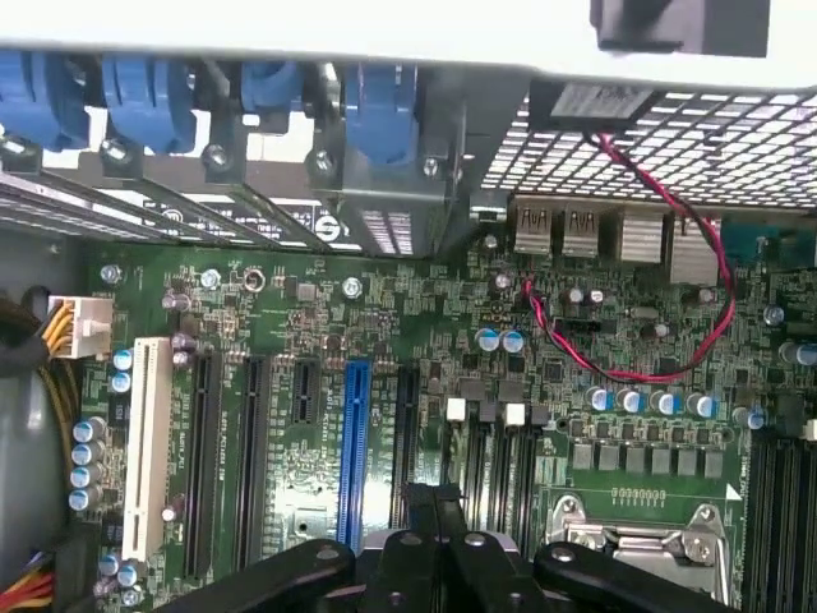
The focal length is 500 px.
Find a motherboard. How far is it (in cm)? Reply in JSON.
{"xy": [336, 379], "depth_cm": 20.5}
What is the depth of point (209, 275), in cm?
20.4
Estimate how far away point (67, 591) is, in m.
0.188
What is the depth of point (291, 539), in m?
0.205
